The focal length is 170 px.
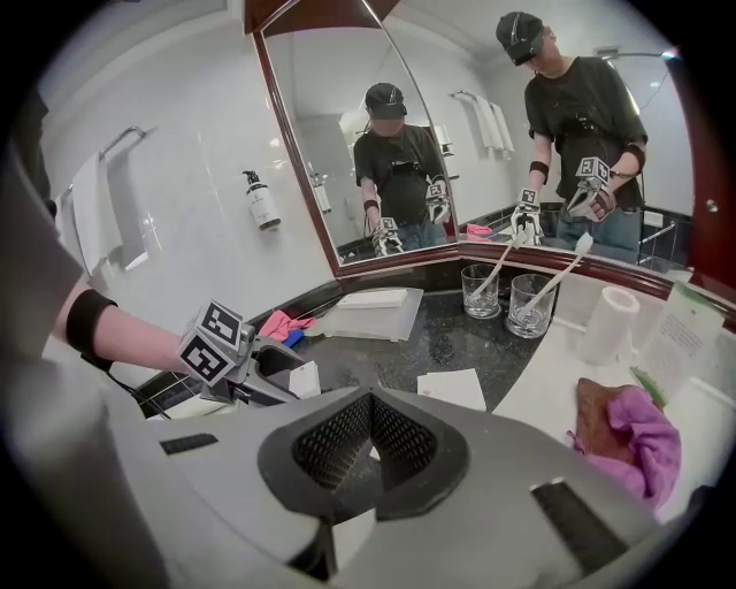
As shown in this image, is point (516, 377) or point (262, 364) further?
point (262, 364)

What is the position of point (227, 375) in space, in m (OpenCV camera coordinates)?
(-0.182, 0.099, 0.173)

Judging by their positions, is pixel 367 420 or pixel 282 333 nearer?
pixel 367 420

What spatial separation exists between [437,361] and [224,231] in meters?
0.62

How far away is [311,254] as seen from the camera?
20.64 inches

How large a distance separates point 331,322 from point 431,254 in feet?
1.03

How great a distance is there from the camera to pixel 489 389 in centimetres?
20.2

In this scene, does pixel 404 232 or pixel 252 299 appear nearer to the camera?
pixel 404 232

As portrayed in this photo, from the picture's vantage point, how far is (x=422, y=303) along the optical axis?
46.1 cm

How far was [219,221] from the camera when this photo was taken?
14.86 inches

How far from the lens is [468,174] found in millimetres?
744

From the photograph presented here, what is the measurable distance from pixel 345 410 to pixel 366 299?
1.274 feet

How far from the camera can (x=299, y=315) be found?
0.56 metres

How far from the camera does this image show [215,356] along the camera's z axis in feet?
0.51

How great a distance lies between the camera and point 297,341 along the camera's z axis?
1.560 feet

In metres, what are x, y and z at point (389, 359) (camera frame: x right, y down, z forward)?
(0.037, 0.120, 0.324)

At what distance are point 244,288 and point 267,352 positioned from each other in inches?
12.07
